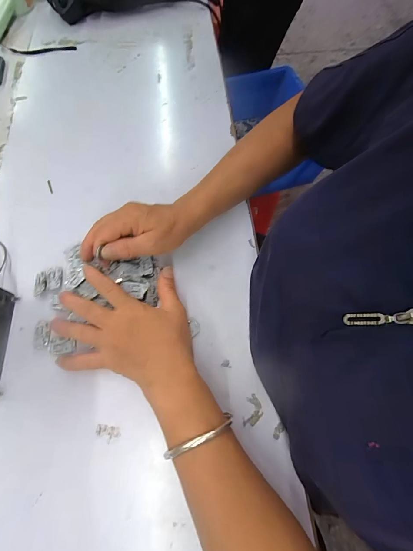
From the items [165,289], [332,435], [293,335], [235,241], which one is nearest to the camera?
[332,435]

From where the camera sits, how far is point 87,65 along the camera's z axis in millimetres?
444

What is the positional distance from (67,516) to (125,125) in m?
0.509

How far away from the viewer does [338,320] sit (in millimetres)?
234

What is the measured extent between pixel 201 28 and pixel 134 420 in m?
0.689

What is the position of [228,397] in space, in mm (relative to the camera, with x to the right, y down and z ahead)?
(19, 130, 321)

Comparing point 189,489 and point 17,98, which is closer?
point 189,489

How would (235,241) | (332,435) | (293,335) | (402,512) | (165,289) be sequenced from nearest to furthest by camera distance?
(402,512)
(332,435)
(293,335)
(165,289)
(235,241)

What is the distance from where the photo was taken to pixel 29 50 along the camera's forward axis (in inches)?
17.46

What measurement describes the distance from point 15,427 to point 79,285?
0.163 metres

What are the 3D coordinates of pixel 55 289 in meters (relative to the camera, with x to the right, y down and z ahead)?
(-0.191, 0.017, 0.319)

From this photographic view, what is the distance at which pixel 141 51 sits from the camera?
475 mm

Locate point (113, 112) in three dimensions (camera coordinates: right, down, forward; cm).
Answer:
(-16.2, -28.0, 42.6)

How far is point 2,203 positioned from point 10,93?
0.751 feet

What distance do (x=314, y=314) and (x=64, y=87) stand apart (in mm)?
528

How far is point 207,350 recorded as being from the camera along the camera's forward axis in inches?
13.09

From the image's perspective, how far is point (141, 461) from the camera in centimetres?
28.8

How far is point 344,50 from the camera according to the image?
1.950 meters

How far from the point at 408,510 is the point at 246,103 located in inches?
34.95

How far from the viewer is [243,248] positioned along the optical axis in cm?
37.9

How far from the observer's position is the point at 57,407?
292 mm

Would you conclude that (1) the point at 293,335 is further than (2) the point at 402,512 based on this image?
Yes
